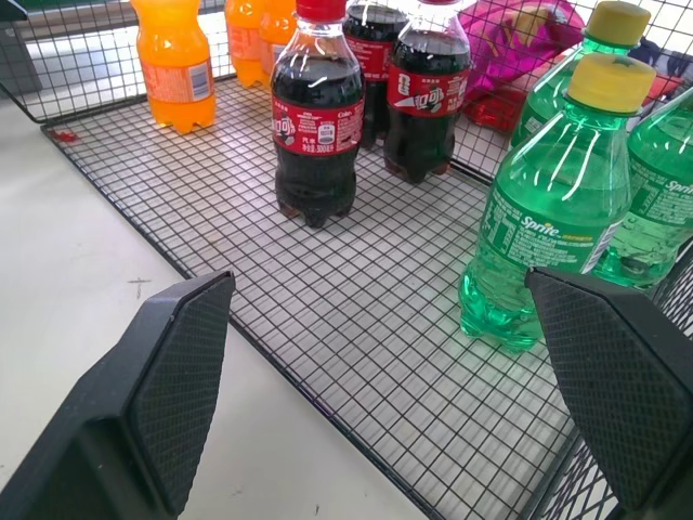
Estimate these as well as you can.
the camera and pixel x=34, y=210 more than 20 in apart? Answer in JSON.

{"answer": false}

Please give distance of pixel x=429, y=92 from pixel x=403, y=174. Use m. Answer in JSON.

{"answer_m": 0.080}

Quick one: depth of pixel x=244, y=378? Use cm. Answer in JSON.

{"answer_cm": 23.3}

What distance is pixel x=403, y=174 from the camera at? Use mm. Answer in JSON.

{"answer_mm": 381}

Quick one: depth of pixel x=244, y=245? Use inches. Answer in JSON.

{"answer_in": 12.2}

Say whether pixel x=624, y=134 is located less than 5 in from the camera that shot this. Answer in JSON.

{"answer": false}

